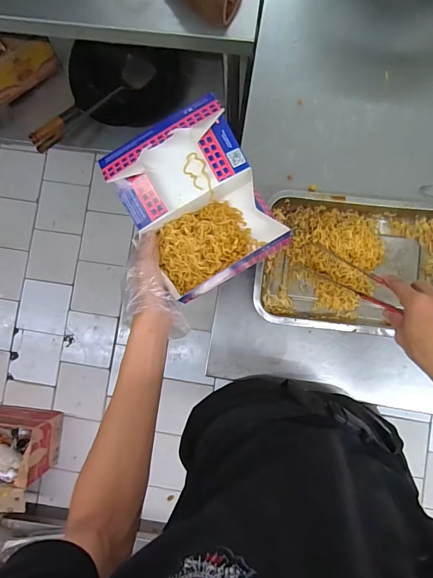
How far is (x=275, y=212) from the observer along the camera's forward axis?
64.1cm

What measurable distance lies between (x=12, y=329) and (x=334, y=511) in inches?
62.77

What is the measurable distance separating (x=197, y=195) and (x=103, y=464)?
1.165 feet

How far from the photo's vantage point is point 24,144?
5.201 feet

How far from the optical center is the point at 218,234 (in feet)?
1.753

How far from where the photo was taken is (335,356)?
0.639 meters

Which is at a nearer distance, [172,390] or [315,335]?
[315,335]

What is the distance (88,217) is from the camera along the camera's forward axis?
158.3cm

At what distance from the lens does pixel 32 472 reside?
52.30 inches

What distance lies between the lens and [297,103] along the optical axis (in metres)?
0.675

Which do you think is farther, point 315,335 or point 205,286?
point 315,335

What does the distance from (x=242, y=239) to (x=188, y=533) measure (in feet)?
1.226

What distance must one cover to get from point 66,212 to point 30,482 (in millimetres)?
1026

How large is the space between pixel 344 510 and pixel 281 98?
63.4cm

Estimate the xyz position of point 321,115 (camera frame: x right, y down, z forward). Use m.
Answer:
(0.184, -0.305, 0.672)

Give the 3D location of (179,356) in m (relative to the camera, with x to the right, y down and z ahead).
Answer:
(-0.146, 0.265, 1.496)

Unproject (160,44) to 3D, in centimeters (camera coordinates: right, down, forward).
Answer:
(-11.3, -49.5, 77.5)

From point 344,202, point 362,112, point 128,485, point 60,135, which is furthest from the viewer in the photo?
point 60,135

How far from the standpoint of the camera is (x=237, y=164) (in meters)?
0.511

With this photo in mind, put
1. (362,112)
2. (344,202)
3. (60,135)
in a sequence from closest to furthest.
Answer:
(344,202), (362,112), (60,135)

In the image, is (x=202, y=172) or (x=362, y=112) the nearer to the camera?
(x=202, y=172)

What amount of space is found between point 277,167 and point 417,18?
1.233ft

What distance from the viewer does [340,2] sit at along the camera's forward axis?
2.296 ft
